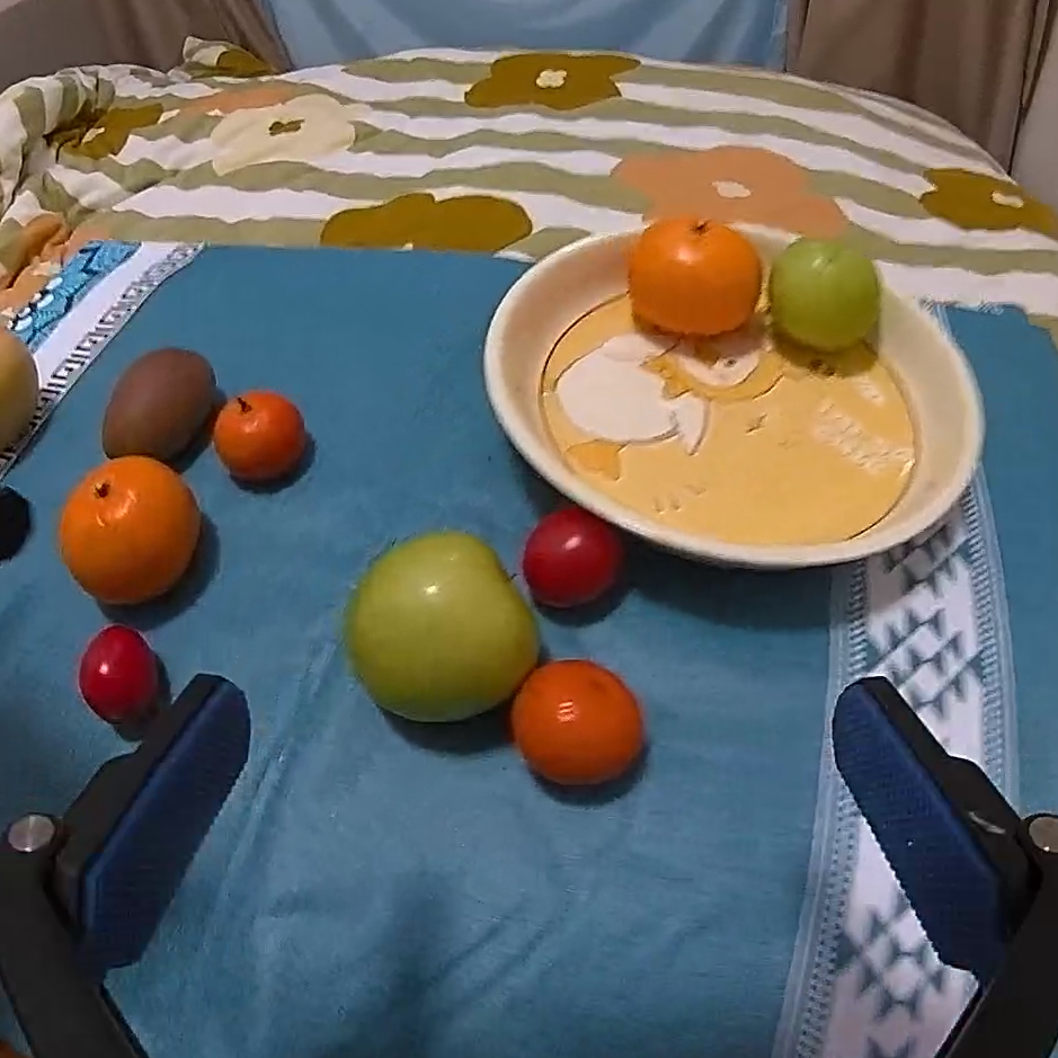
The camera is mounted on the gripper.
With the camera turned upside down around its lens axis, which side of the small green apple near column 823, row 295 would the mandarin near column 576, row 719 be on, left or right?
Right.

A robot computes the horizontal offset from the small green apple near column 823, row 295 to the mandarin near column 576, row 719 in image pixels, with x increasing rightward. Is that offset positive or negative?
Negative.

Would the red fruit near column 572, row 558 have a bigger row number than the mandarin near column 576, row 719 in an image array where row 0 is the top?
No.

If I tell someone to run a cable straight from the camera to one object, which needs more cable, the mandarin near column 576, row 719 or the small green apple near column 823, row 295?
The small green apple.

